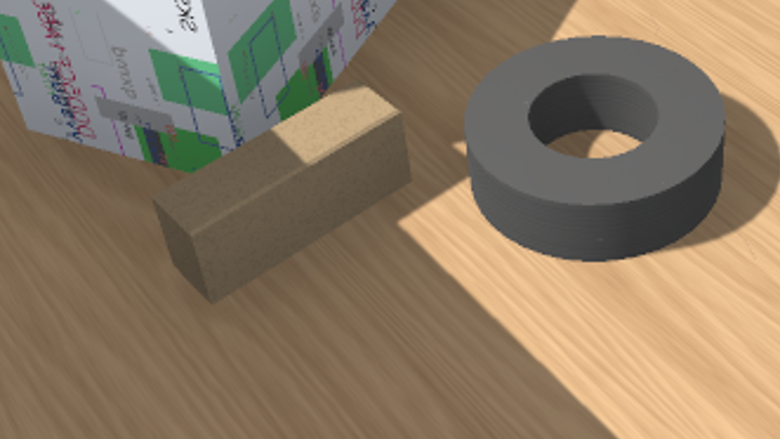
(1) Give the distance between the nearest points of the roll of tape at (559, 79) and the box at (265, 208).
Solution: 0.015 meters
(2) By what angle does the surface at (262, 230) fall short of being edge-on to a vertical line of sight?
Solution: 0 degrees
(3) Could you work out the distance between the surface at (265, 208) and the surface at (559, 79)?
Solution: 0.083 meters
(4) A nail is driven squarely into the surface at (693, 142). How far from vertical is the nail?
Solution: 0 degrees
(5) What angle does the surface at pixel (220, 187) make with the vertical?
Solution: 90 degrees
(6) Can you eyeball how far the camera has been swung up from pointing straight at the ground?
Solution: 46 degrees
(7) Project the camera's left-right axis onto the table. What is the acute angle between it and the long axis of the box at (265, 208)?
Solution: 38 degrees
